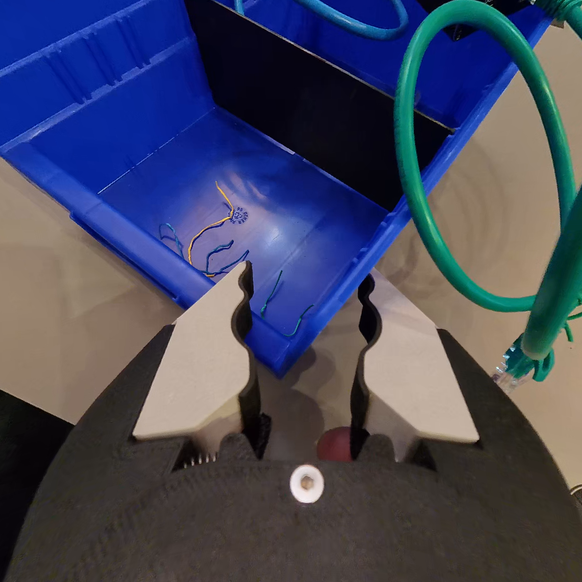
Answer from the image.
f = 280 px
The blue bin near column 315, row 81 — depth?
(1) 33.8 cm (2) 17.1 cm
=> 2
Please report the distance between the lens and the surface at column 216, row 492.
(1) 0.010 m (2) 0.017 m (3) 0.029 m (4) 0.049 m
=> 4
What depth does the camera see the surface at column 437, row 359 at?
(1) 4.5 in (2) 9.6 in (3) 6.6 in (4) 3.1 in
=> 4
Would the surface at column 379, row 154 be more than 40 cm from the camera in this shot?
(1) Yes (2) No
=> 2
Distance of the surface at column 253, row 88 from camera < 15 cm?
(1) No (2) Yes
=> 1
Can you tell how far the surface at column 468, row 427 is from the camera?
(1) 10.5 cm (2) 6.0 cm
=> 2
